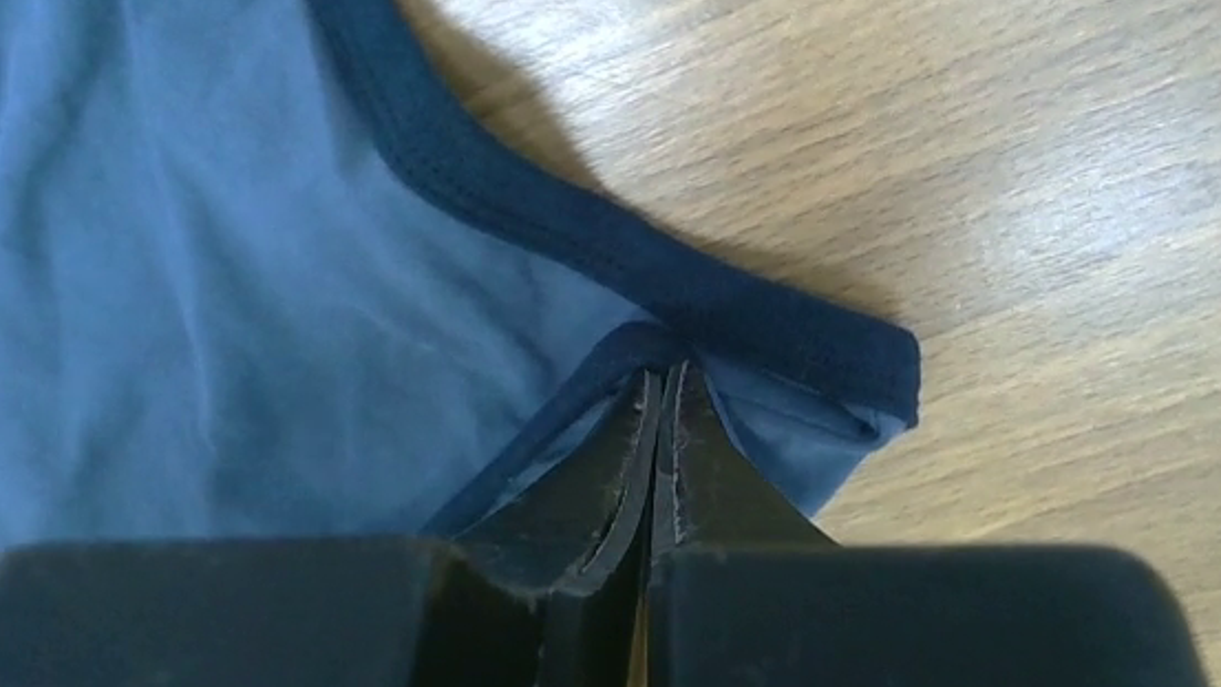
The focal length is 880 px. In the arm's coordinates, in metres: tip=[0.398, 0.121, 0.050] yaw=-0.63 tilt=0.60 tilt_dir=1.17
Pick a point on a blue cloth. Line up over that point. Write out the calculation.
Blue cloth: pixel (292, 308)
Spot straight below the gripper: (682, 354)
Gap right in the picture ≈ -0.081 m
Gap up in the picture ≈ 0.005 m
Picture right, in the arm's axes = (cos(yaw), sin(yaw)) = (cos(-0.63), sin(-0.63)) = (0.808, -0.589)
Picture up, in the arm's axes = (-sin(yaw), cos(yaw)) = (0.589, 0.808)
Move = gap right * picture right + gap up * picture up = -0.081 * (0.808, -0.589) + 0.005 * (0.589, 0.808) = (-0.063, 0.052) m
Target = tip + move = (0.398, 0.121) + (-0.063, 0.052) = (0.335, 0.173) m
Distance to move = sqrt((-0.063)^2 + 0.052^2) = 0.082 m
Lined up before moving (within 0.02 m)? 0.082 >= 0.02, so no
